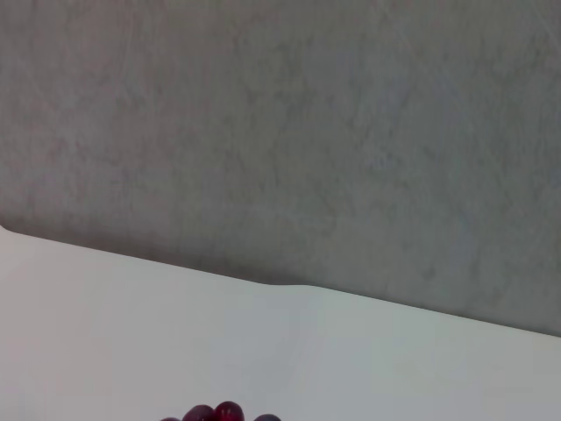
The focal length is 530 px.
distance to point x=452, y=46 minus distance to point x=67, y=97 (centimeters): -10.9
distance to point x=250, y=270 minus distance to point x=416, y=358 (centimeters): 15.1
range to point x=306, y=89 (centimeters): 54.5
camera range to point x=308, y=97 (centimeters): 54.7
